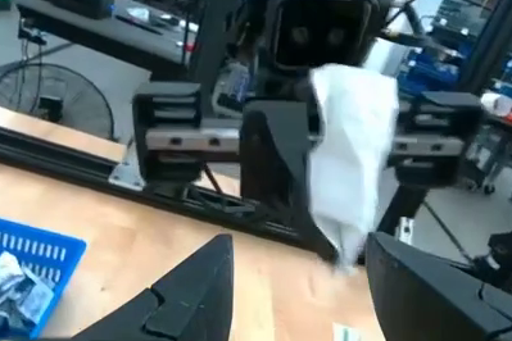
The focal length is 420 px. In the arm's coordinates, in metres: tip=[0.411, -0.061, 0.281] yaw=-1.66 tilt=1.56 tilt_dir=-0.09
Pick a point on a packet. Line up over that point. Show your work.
Packet: at (350, 159)
Where the gripper would land: below the image
Error right in the image ≈ 0.015 m
Error up in the image ≈ 0.037 m
Image right, in the arm's axes = (cos(yaw), sin(yaw)) = (cos(-1.66), sin(-1.66)) = (-0.089, -0.996)
Image up, in the arm's axes = (-sin(yaw), cos(yaw)) = (0.996, -0.089)
Move = error right × image right + error up × image up = 0.015 × (-0.089, -0.996) + 0.037 × (0.996, -0.089) = (0.036, -0.018) m
Goal = tip + move = (0.411, -0.061) + (0.036, -0.018) = (0.447, -0.079) m
Distance to move = √(0.036² + (-0.018)²) = 0.040 m
Lined up before the move (within 0.02 m)? 0.040 ≥ 0.02, so no
